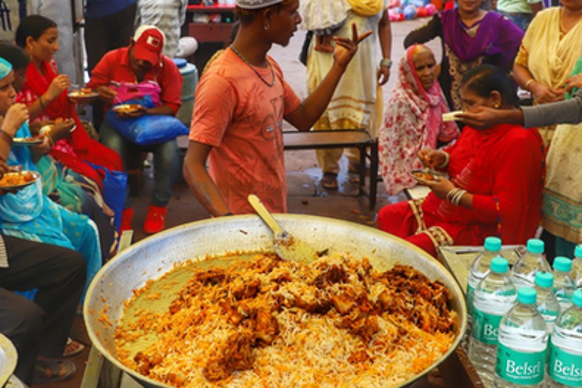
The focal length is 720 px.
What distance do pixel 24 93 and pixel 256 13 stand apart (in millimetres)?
2182

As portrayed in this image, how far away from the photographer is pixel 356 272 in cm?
186

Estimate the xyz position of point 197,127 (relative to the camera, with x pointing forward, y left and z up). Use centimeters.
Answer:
(257, 34, 24)

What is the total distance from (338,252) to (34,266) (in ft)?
5.87

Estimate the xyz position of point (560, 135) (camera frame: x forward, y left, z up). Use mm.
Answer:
(3502, -1308, 283)

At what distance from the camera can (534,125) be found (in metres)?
2.96

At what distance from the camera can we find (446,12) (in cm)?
511

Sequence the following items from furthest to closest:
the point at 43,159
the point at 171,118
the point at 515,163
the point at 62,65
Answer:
the point at 62,65, the point at 171,118, the point at 43,159, the point at 515,163

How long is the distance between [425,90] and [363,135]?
0.94 metres

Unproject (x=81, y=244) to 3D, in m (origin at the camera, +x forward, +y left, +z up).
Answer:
(3.80, 1.11, -0.27)

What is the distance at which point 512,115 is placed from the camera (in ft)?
9.61

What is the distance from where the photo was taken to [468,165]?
332 cm

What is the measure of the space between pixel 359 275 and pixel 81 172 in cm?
292

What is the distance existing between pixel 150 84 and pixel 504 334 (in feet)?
13.1

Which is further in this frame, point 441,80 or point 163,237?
point 441,80

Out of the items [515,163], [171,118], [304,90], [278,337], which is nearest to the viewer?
[278,337]

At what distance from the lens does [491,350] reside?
1867 millimetres

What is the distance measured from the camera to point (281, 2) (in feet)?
8.36

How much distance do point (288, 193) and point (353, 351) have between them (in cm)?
427

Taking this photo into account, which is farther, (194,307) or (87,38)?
(87,38)

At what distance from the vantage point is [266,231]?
6.93 ft

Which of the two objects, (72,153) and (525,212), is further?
(72,153)

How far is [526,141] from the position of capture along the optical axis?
3168 mm
